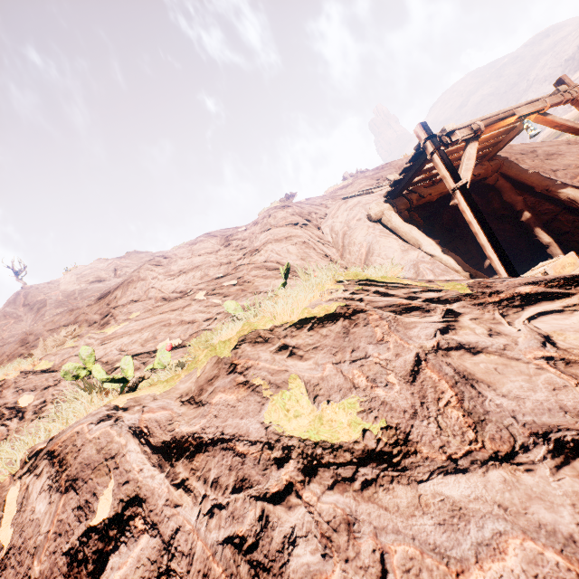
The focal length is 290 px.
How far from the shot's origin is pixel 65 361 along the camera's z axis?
5918 millimetres

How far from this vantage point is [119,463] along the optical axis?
1.30 meters

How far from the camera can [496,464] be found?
873 mm

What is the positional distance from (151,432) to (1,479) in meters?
1.02

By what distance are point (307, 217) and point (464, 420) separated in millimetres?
8900

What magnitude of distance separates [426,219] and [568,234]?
165 inches

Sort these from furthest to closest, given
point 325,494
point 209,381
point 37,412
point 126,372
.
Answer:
1. point 37,412
2. point 126,372
3. point 209,381
4. point 325,494

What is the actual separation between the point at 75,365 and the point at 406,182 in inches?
307

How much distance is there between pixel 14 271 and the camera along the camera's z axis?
31531mm

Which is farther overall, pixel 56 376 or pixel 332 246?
pixel 332 246

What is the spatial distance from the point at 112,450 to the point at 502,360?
1.77 meters

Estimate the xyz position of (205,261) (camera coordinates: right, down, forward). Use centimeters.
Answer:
(-279, -95, 966)

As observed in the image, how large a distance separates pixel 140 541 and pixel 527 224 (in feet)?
39.0

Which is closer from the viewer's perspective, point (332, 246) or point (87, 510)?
point (87, 510)

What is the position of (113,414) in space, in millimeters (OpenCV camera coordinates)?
(-987, 703, 1624)

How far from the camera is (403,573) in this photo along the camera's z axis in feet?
2.41

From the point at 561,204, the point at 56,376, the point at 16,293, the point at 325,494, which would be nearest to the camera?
the point at 325,494

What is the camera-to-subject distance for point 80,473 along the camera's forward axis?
1.32m

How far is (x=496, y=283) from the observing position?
73.9 inches

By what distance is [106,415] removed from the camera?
163cm

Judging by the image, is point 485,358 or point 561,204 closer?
point 485,358

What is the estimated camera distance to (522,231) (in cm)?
991

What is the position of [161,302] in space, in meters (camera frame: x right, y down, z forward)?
(-3.71, 0.38, 8.40)
